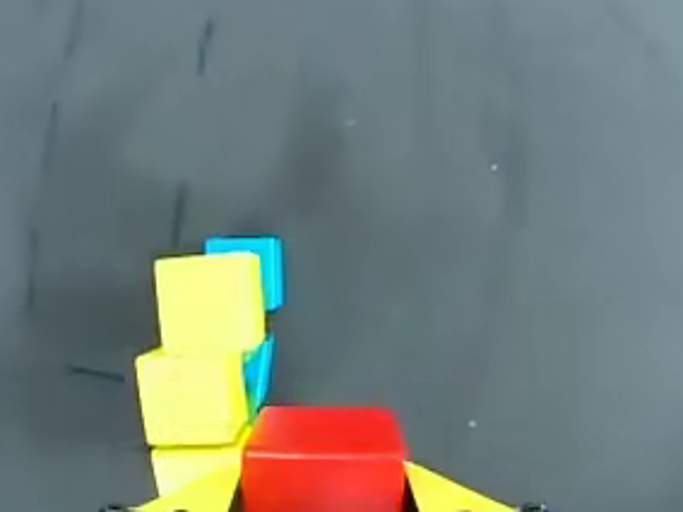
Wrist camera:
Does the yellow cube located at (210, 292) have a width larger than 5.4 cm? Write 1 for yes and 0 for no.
0
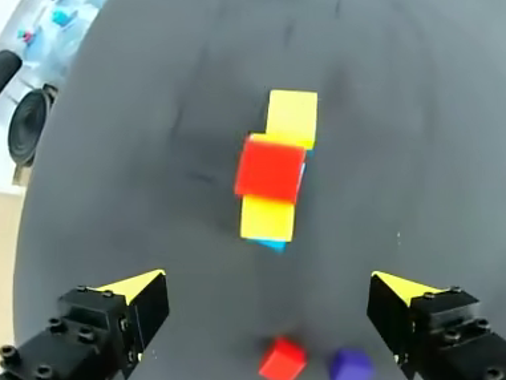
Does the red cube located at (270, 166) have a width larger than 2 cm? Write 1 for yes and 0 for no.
1
